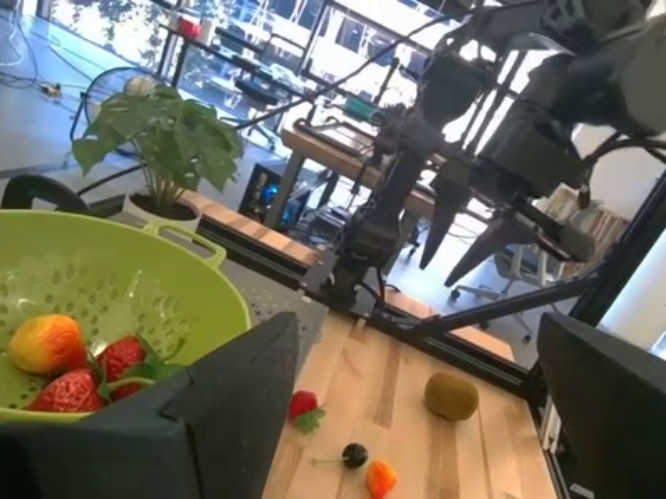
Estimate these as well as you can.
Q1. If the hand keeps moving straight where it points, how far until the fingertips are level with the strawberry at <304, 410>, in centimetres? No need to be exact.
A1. Something like 30 centimetres.

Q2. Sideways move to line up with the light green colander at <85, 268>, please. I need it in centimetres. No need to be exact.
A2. My estimate is 19 centimetres left.

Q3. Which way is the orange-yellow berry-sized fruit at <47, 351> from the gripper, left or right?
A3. My answer: left.

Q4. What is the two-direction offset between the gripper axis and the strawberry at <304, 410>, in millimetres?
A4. Move the gripper 98 millimetres left and 267 millimetres down.

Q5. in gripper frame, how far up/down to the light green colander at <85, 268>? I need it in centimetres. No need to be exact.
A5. It's 4 centimetres down.

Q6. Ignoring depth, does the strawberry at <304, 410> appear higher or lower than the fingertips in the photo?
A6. In the photo, the strawberry at <304, 410> appears lower than the fingertips.

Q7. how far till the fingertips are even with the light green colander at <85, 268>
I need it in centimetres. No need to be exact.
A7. Something like 14 centimetres.

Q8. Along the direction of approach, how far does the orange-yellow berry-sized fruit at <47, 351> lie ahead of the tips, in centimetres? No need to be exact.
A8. 10 centimetres or so.

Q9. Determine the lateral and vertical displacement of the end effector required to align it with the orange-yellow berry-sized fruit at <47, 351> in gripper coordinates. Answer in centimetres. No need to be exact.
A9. Move 18 centimetres left and 7 centimetres down.

